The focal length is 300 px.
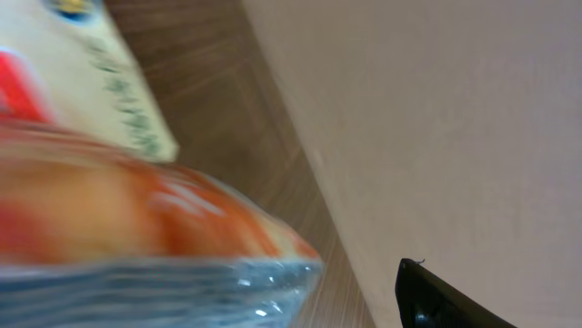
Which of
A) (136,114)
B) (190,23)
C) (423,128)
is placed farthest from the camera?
(423,128)

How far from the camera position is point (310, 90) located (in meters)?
0.276

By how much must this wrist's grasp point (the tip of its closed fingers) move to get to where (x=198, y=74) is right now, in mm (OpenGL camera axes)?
(-58, 92, -95)

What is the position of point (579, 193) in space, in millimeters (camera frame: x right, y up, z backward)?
(258, -26, -259)

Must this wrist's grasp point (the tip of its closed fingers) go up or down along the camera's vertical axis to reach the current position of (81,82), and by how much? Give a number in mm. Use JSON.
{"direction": "up", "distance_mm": 58}

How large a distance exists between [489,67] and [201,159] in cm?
23.3

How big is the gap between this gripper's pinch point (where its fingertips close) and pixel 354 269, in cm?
31.5

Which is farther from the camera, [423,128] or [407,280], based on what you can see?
[423,128]

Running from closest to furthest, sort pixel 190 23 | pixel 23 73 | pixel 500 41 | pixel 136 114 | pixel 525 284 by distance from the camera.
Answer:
1. pixel 23 73
2. pixel 136 114
3. pixel 190 23
4. pixel 500 41
5. pixel 525 284

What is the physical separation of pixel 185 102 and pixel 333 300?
0.838ft

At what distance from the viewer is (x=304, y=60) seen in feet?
0.871

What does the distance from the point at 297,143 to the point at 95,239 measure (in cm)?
22.8

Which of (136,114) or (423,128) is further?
(423,128)

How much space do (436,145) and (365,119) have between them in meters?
0.069

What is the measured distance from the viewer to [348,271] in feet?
1.209

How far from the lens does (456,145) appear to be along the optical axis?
10.49 inches

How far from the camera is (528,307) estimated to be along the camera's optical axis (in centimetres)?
33.0

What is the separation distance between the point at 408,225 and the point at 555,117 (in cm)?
16.1

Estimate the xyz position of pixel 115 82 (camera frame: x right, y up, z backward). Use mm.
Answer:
(-53, 25, -91)

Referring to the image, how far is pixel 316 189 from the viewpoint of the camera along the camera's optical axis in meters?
0.319

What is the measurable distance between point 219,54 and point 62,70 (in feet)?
0.473

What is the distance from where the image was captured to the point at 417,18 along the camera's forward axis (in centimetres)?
23.0

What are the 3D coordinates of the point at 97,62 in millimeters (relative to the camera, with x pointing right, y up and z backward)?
(-56, 30, -86)

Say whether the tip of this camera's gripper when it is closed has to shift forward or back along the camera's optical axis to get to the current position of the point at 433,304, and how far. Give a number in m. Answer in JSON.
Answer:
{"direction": "back", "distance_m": 0.024}

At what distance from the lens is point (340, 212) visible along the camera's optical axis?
13.47 inches

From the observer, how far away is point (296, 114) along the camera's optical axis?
0.290m
